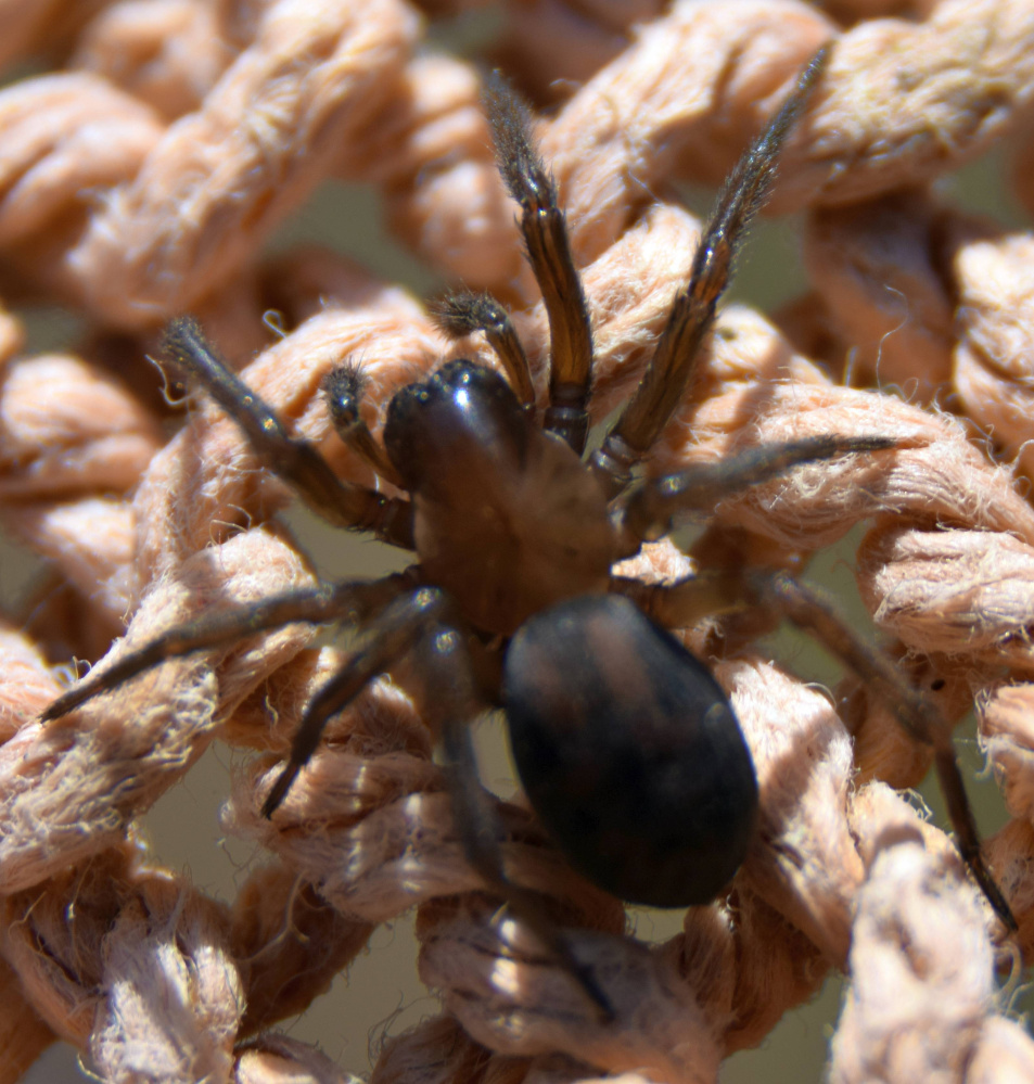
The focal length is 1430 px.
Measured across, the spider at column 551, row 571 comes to 1.7 centimetres.
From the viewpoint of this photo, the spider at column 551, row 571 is 3.1 centimetres away.
